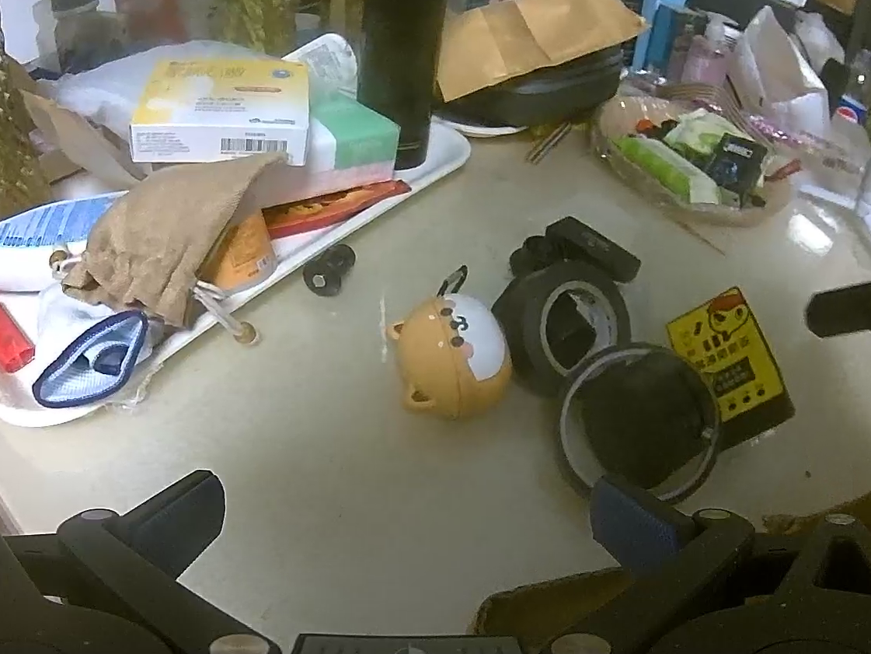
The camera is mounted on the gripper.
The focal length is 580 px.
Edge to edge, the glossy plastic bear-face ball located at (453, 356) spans 5.7 centimetres.
